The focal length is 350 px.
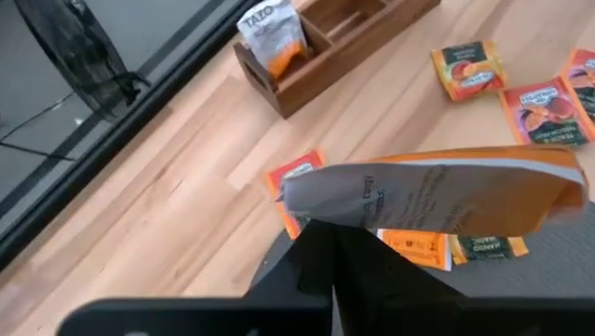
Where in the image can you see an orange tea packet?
(439, 193)

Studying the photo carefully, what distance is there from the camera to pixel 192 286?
339mm

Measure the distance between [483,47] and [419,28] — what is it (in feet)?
0.243

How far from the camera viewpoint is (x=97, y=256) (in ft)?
1.214

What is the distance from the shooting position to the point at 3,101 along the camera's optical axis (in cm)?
167.6

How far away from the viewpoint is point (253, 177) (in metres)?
0.374

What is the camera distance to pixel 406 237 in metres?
0.315

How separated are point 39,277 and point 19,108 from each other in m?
1.684

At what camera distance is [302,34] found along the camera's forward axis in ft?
1.269

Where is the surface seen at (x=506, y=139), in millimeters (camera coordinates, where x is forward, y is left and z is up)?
(341, -205, 28)

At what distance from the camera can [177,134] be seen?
1.356 feet

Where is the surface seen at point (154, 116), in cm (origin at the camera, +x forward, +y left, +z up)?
(43.0, 17.4, 6.2)

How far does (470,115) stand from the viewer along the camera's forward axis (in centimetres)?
35.8

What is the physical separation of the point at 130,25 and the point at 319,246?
80.95 inches

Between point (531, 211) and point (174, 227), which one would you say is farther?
point (174, 227)

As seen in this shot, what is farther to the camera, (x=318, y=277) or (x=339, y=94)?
(x=339, y=94)

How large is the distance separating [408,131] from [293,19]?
168 mm

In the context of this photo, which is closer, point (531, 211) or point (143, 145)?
point (531, 211)
